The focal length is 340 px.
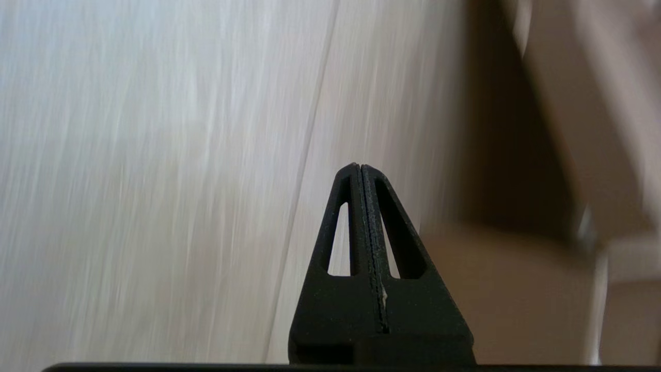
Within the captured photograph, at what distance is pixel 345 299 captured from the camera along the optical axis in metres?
0.077

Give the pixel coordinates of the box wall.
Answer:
(583,103)

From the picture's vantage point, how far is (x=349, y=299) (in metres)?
0.077

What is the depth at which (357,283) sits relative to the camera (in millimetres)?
81
